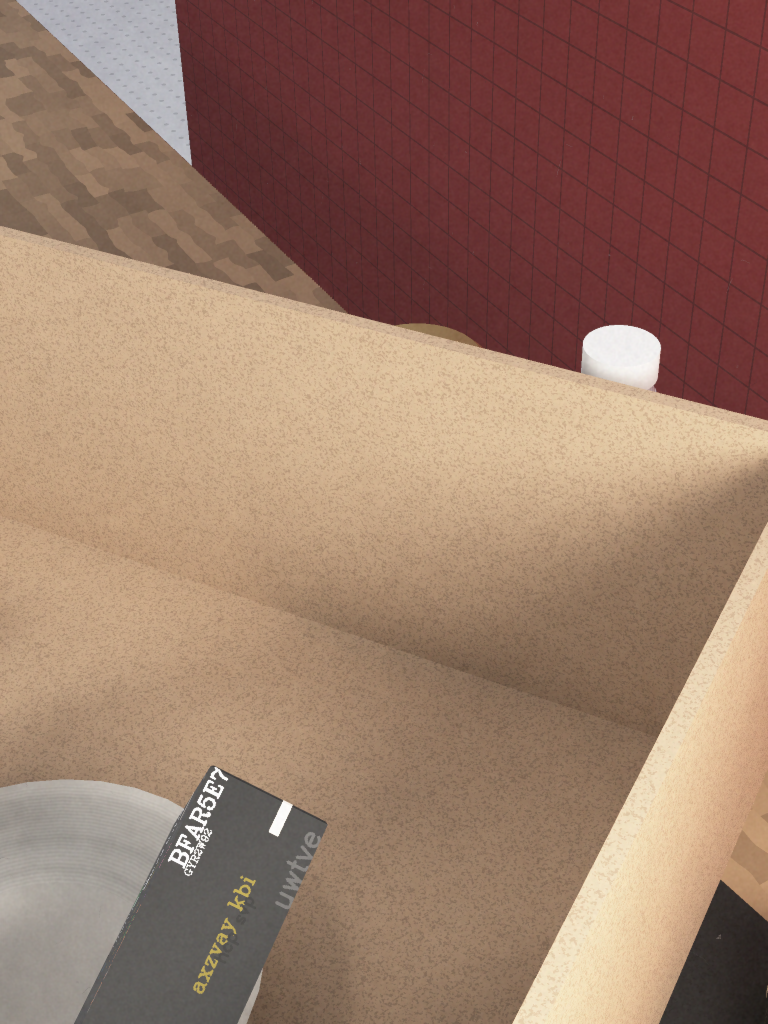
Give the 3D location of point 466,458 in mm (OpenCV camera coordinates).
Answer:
(33, -21, 633)

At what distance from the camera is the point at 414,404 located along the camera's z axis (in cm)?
62.9

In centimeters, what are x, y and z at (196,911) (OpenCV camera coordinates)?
(-5.3, 11.2, 44.6)

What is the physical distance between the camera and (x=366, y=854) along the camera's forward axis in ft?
2.056

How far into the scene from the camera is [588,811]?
642 millimetres

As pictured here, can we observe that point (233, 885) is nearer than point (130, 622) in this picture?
Yes

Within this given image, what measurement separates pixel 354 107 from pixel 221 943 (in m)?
0.932

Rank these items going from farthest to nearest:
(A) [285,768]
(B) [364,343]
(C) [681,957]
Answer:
(A) [285,768] > (B) [364,343] > (C) [681,957]

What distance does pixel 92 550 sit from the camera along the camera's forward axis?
0.777 meters

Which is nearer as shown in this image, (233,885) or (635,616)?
(233,885)

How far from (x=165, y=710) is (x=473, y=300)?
581mm

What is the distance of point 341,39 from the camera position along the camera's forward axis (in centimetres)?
124.6

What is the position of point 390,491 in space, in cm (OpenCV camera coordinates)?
(0.3, -0.9, 66.3)

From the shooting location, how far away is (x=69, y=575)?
2.503 feet

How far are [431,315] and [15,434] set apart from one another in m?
0.562

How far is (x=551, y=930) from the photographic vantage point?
0.597m

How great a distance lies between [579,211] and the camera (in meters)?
1.025

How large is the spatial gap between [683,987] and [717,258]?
0.470 m

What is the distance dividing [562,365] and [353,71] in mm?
317

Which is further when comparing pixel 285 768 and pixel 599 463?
pixel 285 768

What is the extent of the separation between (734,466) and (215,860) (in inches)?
9.56

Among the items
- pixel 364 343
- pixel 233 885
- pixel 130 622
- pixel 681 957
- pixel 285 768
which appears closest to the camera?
pixel 233 885

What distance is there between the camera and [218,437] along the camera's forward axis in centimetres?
69.3
